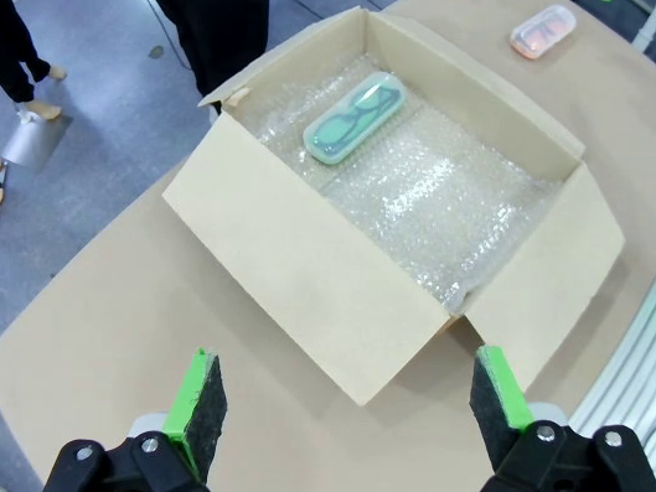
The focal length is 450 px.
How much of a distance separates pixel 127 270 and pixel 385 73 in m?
0.443

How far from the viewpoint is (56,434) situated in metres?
0.472

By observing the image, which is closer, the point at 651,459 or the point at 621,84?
the point at 651,459

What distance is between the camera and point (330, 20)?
56.0 centimetres

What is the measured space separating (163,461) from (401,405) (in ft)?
1.427

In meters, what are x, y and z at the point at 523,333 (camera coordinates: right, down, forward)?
(0.200, 0.091, 0.425)

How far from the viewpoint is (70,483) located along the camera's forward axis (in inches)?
3.02

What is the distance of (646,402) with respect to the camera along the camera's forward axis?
58.1cm

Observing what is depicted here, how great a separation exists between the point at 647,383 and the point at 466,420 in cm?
39.3

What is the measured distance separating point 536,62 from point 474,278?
0.415 m

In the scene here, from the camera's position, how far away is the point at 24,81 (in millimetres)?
1533

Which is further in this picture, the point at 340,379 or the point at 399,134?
the point at 399,134

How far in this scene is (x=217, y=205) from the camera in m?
0.500

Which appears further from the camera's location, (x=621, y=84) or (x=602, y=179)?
(x=621, y=84)

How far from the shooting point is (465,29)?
26.71 inches

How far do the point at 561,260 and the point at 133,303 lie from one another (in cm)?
51.0

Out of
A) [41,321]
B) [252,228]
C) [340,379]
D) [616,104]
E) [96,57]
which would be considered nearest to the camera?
[340,379]

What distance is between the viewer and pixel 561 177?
0.521 m

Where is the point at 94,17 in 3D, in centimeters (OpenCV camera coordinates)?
(-128.4, -124.6, 201.6)

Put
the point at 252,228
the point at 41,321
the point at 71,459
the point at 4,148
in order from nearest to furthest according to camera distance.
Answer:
the point at 71,459, the point at 252,228, the point at 41,321, the point at 4,148

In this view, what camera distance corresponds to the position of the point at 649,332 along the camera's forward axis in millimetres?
619

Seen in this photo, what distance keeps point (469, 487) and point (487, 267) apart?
25.7 centimetres

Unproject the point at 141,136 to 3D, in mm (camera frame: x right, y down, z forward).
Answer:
(-763, -445, 1702)
